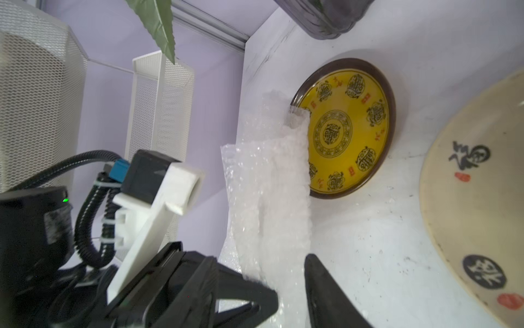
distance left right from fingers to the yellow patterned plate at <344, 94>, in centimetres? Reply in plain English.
Laterally, the yellow patterned plate at <344, 94> lies away from the gripper tips by 10.7 centimetres to the right.

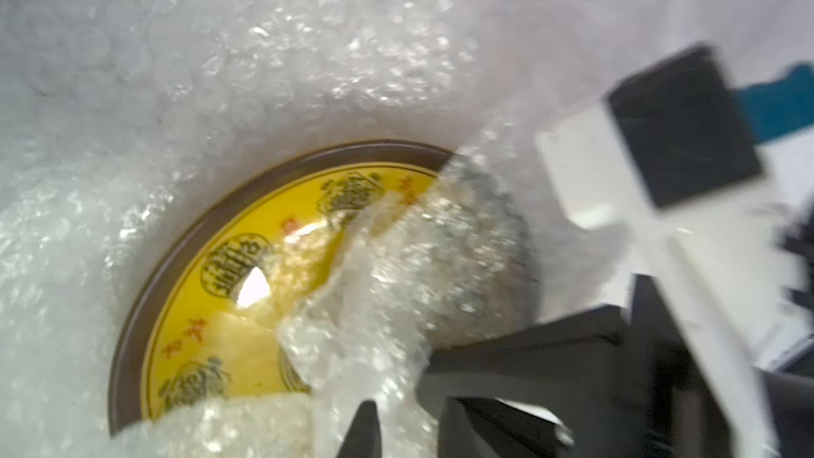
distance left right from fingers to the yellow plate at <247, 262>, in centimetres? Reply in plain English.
Laterally, the yellow plate lies away from the gripper tips by 5.4 centimetres to the left.

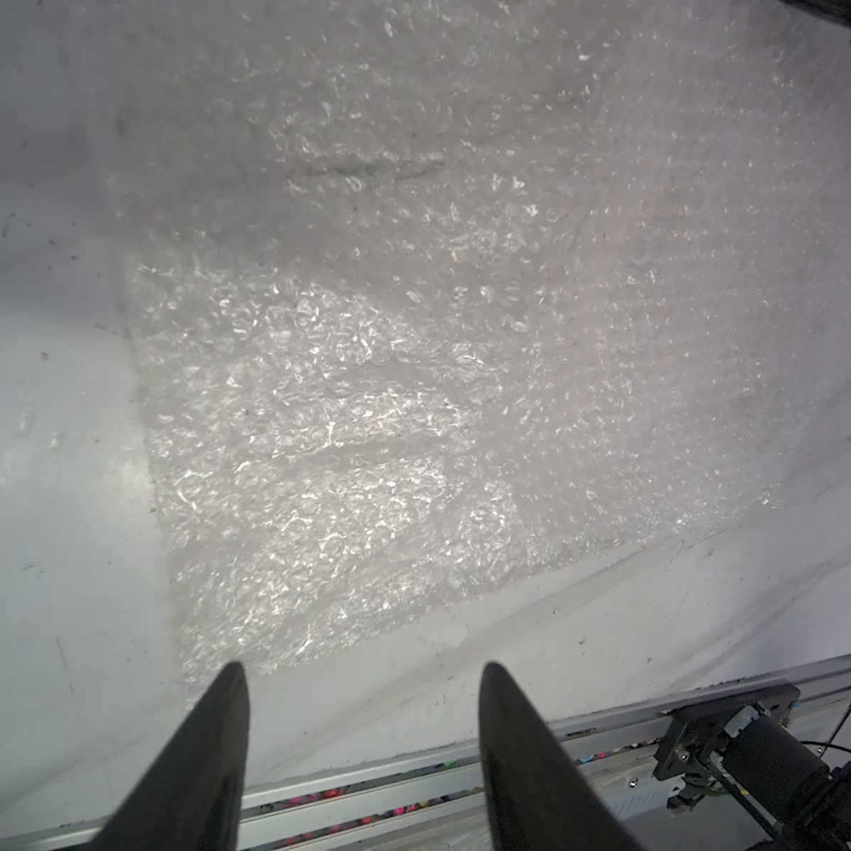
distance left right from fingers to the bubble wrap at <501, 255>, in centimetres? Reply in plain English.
Laterally, the bubble wrap lies away from the gripper tips by 5.1 centimetres to the right.

